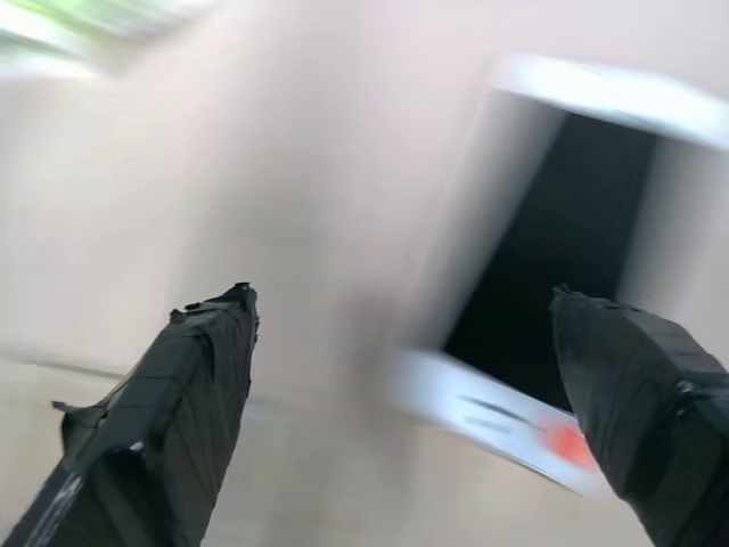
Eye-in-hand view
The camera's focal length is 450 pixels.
Question: what depth is the surface at (411, 466) at
Answer: Roughly 4.9 in

Question: From the camera's viewpoint, is the surface at (125, 392) closer in than the surface at (328, 144)?
Answer: Yes

Question: Depth reading at the surface at (247, 357)?
Answer: Roughly 3.7 in

Question: What's the 3D distance the surface at (612, 441) to the surface at (411, 466)?
Answer: Roughly 2.4 in

Question: At what distance from the camera does the surface at (269, 109) appear?
Answer: Roughly 7.2 in

